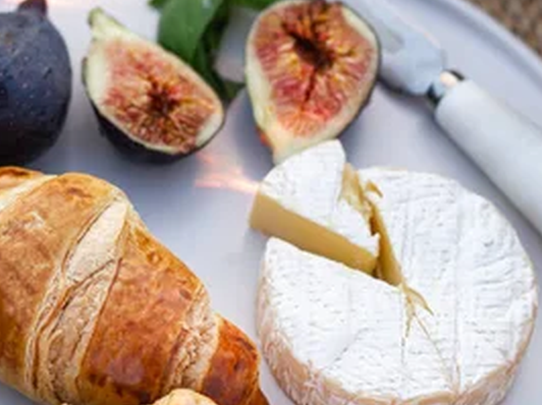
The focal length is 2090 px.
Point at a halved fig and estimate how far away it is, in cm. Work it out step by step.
Position in the image: (308, 72)
Endpoints: (278, 163), (329, 3)
Size in pixels = sqrt((329 - 278)^2 + (163 - 3)^2) = 168 px
True size: about 5.3 cm
Distance from the camera = focal length * true size / size in pixels = 2090 * 5.3 / 168 = 65.9 cm
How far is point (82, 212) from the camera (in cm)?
58.7
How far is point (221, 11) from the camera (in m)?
0.69
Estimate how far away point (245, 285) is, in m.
0.63
